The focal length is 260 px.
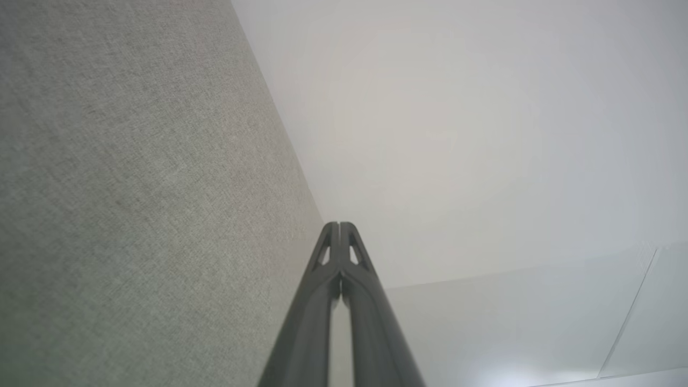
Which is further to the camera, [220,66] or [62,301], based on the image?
[220,66]

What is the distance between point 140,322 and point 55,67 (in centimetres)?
13.0

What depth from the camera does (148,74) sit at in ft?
0.536

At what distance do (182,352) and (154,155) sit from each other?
0.389 ft

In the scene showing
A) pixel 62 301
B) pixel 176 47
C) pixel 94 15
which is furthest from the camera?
pixel 176 47

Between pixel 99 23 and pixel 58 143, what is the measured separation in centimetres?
7.7

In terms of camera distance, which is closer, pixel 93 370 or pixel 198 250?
pixel 93 370

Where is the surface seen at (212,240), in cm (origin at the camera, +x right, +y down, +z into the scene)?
(-9.0, 4.0, 18.3)

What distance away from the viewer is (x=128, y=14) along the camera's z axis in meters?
0.158

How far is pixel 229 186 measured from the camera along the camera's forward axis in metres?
0.214

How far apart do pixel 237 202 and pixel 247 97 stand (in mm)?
122

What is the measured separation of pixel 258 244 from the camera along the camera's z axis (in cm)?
23.0

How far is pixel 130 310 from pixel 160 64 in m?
0.155

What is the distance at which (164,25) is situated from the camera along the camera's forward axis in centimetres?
18.7

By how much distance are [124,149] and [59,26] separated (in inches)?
2.57

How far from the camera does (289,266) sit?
27.1cm

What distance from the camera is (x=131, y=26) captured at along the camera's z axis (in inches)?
6.25

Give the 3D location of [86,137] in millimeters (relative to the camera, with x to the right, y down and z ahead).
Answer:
(-123, -23, 122)

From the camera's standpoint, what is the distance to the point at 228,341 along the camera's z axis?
0.177 meters

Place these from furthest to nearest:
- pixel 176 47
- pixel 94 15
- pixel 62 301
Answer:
1. pixel 176 47
2. pixel 94 15
3. pixel 62 301

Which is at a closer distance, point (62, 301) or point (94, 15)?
point (62, 301)

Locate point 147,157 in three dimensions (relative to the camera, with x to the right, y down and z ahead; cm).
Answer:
(-11.3, -1.6, 15.1)

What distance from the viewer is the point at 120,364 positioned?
0.385ft
